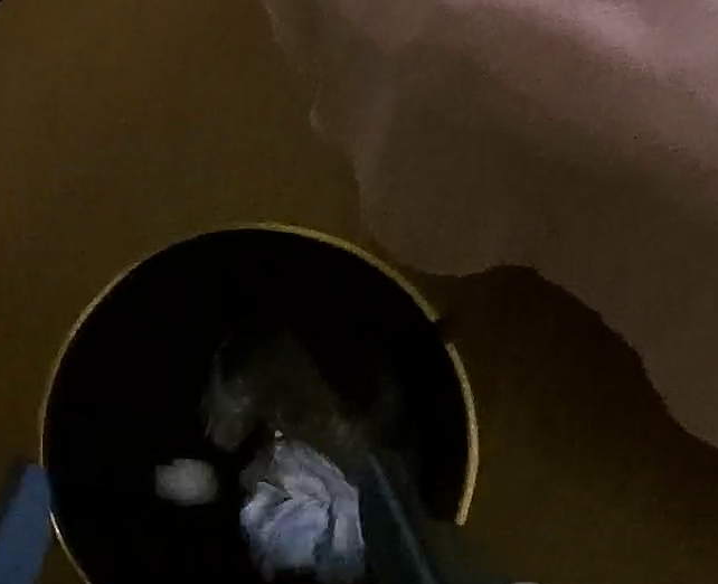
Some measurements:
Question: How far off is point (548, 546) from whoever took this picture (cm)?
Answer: It's roughly 52.9 cm from the lens.

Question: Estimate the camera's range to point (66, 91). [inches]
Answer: Around 29.9 in.

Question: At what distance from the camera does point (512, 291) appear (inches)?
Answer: 23.4 in, roughly.

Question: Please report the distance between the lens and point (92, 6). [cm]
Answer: Close to 79.6 cm.

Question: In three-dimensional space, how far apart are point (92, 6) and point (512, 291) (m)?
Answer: It's about 0.633 m.

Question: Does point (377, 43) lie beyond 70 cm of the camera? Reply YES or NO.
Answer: NO

